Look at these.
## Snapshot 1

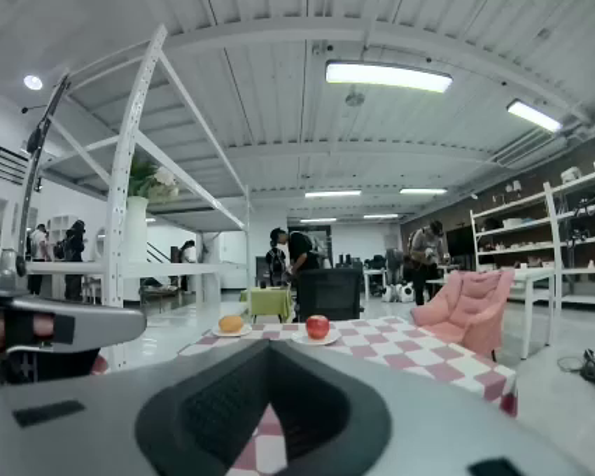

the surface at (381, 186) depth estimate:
4.93 m
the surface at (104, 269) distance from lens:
0.41 m
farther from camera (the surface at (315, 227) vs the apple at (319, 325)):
the surface at (315, 227)
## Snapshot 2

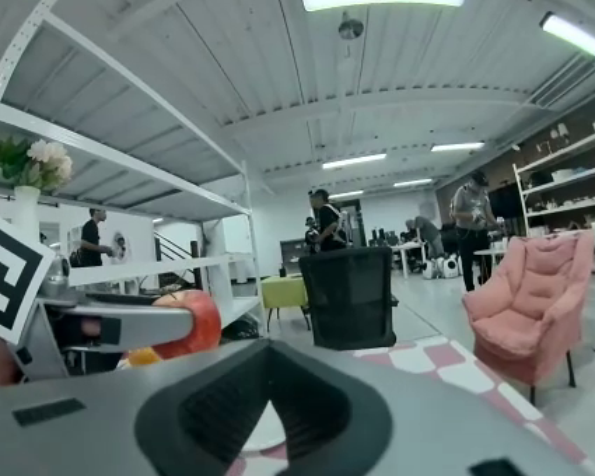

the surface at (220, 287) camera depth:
2.11 m
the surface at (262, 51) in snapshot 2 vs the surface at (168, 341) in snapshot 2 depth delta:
1.43 m
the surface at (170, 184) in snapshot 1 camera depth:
0.67 m
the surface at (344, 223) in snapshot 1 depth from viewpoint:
5.70 m
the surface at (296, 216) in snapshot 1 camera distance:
5.38 m
